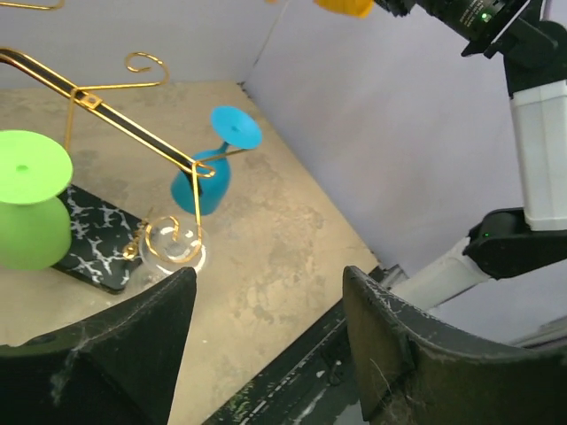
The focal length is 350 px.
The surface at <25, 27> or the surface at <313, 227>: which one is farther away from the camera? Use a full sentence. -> Between the surface at <313, 227> and the surface at <25, 27>, the one that lies farther from the camera is the surface at <313, 227>.
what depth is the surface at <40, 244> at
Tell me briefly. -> The surface at <40, 244> sits 14.5 inches from the camera.
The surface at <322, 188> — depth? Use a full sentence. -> Seen from the camera, the surface at <322, 188> lies at a depth of 40.5 inches.
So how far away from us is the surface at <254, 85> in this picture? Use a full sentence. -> The camera sees the surface at <254, 85> at a depth of 43.0 inches.
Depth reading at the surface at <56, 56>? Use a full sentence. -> The camera is separated from the surface at <56, 56> by 26.3 inches.
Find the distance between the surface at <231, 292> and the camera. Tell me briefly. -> The surface at <231, 292> is at a depth of 25.8 inches.
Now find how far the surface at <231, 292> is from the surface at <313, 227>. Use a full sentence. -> The distance of the surface at <313, 227> from the surface at <231, 292> is about 12.0 inches.
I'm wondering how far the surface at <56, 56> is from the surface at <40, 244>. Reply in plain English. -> Straight-line distance, the surface at <40, 244> to the surface at <56, 56>: 19.4 inches.
